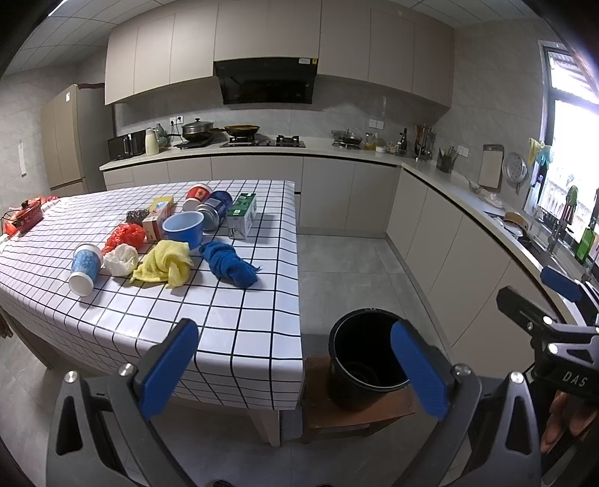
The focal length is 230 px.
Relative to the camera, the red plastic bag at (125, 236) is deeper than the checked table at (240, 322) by 9cm.
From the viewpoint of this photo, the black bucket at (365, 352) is 65cm away.
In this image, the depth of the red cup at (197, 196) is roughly 52cm.
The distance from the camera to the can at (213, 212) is 45cm.
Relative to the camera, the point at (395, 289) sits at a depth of 159cm.
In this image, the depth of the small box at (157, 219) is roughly 42cm.
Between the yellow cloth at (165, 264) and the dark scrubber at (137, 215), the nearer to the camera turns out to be the yellow cloth.
